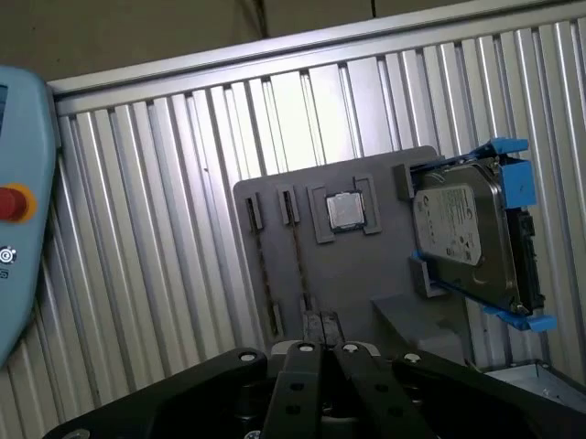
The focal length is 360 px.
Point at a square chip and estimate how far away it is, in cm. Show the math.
Location: (344, 210)
Endpoints: (343, 192), (347, 228)
Span in pixels = √((347 − 343)² + (228 − 192)²) = 36 px
Physical span ≈ 3.6 cm
Depth = focal length × physical span ÷ span in pixels = 360 × 3.6 ÷ 36 = 36.0 cm
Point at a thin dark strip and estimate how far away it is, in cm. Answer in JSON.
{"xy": [298, 264], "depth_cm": 36.2}
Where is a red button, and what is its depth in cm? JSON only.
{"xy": [14, 201], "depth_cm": 31.6}
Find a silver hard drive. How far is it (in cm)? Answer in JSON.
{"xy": [461, 233], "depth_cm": 26.7}
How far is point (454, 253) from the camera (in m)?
0.284
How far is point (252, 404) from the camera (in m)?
0.104
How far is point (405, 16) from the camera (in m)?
0.355
